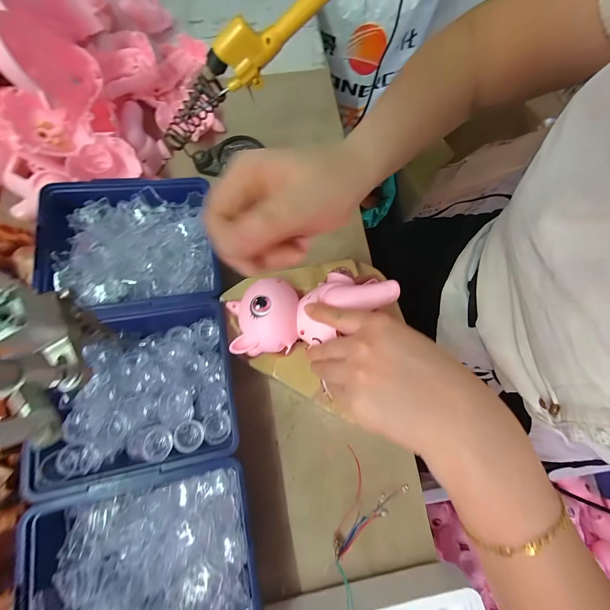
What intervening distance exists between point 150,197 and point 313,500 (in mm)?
363

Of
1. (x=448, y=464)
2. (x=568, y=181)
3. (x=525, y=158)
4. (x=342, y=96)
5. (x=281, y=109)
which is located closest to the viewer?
(x=448, y=464)

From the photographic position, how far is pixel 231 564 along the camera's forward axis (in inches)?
8.73

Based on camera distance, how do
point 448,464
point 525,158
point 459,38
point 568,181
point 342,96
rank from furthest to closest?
point 525,158 > point 342,96 > point 459,38 > point 568,181 > point 448,464

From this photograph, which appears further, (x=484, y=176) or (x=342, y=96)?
(x=484, y=176)

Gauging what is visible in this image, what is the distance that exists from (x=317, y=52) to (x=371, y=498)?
24.29 inches

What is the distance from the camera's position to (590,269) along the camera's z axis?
0.166 m

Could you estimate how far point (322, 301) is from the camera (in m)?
0.236

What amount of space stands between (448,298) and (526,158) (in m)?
0.769

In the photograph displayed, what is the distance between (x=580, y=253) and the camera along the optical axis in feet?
0.559

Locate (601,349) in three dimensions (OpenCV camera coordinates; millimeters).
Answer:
(180, 27, 164)

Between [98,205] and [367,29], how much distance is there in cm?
63.1

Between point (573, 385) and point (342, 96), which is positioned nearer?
point (573, 385)

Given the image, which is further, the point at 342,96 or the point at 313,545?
the point at 342,96

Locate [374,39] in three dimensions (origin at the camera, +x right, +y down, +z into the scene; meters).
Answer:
(0.142, -0.546, 0.556)

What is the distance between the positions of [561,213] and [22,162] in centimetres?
51.6

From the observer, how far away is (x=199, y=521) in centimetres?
22.4

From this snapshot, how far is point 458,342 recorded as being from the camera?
0.316m

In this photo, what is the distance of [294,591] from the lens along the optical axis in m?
0.253

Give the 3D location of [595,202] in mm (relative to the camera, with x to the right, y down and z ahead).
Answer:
(175, -62, 162)

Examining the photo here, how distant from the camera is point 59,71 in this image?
28.1 centimetres

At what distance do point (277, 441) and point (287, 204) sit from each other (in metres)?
0.247

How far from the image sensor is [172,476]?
223 mm
